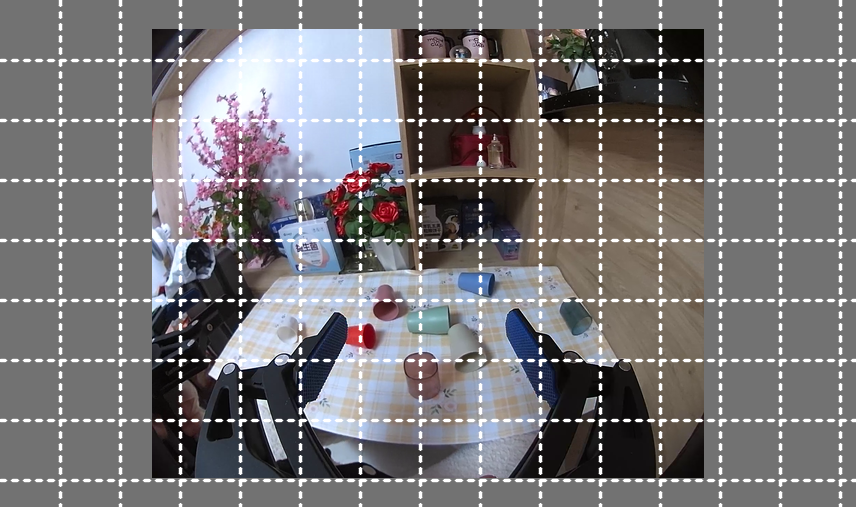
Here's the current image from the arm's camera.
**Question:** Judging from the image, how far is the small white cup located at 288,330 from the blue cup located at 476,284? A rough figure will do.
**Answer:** 57cm

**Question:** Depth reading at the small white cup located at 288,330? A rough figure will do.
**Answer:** 50cm

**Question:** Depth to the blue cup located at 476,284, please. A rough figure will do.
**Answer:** 62cm

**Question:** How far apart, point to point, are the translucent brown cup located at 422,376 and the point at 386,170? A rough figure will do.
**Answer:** 59cm

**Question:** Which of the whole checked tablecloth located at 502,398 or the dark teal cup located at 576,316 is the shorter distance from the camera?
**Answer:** The whole checked tablecloth

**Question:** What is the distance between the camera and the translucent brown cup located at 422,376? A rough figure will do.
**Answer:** 33cm

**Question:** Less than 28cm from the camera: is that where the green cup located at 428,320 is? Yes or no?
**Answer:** No

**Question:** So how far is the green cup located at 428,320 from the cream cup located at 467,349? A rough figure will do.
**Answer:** 13cm

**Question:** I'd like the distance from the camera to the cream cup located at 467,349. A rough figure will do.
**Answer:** 40cm

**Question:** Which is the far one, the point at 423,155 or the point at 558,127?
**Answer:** The point at 423,155

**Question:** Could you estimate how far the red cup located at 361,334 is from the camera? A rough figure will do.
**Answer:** 47cm

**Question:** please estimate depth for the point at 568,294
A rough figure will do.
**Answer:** 59cm

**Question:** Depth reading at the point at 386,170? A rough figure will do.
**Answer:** 65cm

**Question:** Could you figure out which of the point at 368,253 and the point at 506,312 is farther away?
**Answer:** The point at 368,253

